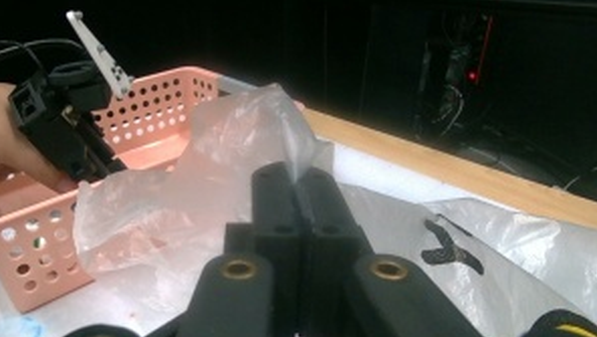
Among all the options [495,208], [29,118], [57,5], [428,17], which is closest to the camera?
[29,118]

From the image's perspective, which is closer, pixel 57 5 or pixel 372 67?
pixel 57 5

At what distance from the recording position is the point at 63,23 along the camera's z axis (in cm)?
102.5

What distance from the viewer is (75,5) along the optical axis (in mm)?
1035

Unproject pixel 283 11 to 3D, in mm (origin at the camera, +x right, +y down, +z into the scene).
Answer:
(-54, -524, 1489)

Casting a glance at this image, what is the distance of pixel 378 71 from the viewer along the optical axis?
1663 mm

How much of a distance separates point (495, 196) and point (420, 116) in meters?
1.453

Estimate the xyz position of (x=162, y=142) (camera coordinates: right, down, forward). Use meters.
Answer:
(-0.171, -0.033, 0.536)

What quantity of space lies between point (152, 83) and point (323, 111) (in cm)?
121.5

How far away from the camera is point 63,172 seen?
347mm

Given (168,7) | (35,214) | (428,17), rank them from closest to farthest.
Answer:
(35,214)
(168,7)
(428,17)

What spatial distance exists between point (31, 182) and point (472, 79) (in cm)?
187.7

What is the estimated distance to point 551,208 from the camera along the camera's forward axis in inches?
17.43

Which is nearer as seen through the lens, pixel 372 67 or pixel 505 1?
pixel 505 1

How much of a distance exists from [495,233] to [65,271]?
338 mm

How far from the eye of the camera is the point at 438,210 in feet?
1.310

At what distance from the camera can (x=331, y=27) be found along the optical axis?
1550 mm

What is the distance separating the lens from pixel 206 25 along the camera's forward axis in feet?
4.501

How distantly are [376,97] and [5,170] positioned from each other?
4.870ft

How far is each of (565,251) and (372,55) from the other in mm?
1365

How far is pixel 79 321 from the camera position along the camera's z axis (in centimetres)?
28.3

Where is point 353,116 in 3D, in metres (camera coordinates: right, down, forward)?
(0.210, -0.202, 1.745)

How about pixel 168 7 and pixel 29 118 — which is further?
pixel 168 7
